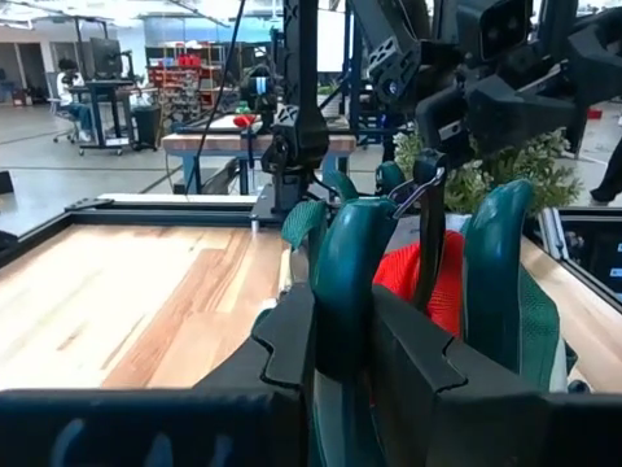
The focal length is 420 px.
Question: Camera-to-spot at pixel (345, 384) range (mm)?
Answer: 95

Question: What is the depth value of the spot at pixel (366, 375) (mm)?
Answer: 94

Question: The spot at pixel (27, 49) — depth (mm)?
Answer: 4859

